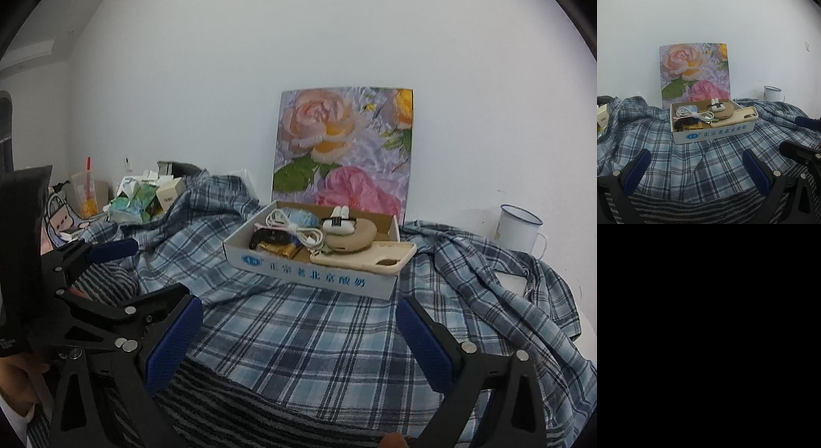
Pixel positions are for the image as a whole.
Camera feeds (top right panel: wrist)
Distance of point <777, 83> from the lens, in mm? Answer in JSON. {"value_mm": 623}
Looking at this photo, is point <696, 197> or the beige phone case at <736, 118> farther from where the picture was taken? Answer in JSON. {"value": "beige phone case at <736, 118>"}
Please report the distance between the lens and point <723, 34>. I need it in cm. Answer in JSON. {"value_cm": 43.7}
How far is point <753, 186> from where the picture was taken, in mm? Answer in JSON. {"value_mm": 145}
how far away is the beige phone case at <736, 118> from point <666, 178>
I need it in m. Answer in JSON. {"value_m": 0.252}
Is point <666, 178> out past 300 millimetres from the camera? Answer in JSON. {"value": false}
